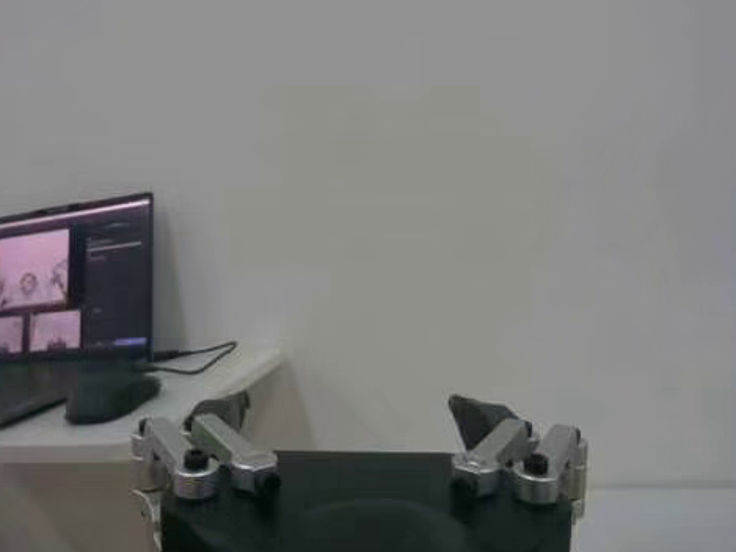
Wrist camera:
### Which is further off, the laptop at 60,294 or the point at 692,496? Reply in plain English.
I think the laptop at 60,294.

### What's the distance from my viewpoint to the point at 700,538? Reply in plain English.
Depth: 0.541 m.

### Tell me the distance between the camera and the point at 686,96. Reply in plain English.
It's 0.633 m away.

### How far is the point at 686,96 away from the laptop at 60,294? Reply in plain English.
Close to 0.895 m.

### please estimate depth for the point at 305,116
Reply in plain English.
0.724 m, roughly.

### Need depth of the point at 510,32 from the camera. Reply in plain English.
The point at 510,32 sits about 0.667 m away.

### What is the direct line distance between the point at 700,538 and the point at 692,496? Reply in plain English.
My estimate is 0.081 m.

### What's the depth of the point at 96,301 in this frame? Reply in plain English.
It's about 0.749 m away.

